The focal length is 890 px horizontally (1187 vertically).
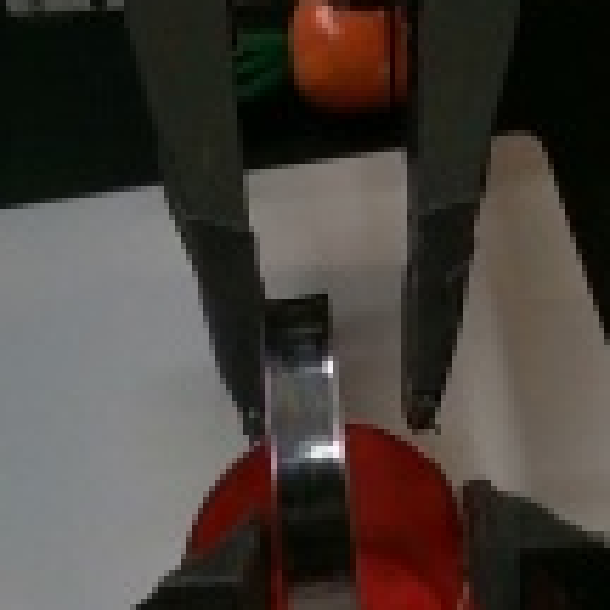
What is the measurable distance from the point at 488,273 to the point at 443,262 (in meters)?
0.086

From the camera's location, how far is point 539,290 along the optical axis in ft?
0.836

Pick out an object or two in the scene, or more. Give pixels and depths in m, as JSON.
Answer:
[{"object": "cutter", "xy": [313, 545], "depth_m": 0.131}]

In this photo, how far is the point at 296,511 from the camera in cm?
13.1

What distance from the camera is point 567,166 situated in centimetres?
29.0

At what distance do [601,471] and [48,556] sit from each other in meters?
0.138

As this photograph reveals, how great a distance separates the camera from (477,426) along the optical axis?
0.744 feet

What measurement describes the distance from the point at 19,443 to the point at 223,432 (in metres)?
0.057

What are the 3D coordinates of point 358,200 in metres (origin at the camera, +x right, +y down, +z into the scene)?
(0.018, -0.025, 0.291)

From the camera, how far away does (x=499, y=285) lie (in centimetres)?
25.8

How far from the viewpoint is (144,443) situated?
9.42 inches

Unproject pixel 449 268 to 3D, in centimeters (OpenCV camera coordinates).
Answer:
(3.0, -0.5, 18.0)

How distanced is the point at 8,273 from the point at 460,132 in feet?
0.569

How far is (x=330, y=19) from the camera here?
0.293m

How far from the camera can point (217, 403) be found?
24.4 cm
